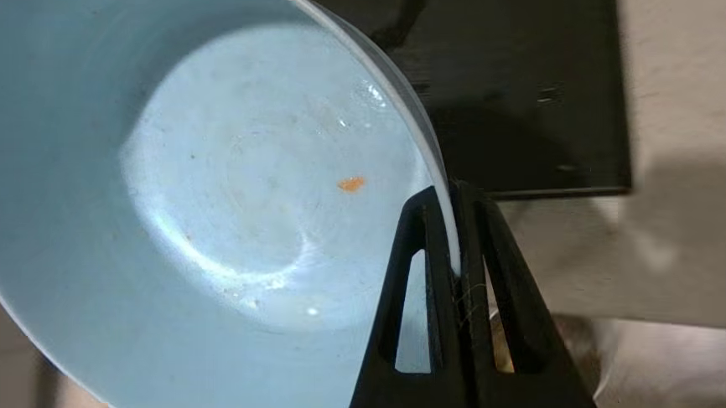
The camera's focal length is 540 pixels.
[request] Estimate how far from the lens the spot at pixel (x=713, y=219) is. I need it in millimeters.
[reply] 262 millimeters
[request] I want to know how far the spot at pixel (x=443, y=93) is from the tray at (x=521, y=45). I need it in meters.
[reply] 0.050 meters
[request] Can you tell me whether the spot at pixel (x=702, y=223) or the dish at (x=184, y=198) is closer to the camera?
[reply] the dish at (x=184, y=198)
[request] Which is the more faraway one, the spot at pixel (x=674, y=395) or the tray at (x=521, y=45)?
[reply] the spot at pixel (x=674, y=395)
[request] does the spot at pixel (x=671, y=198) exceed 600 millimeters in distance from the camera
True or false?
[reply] false
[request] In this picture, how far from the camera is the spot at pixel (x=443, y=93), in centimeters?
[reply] 30.2 centimeters
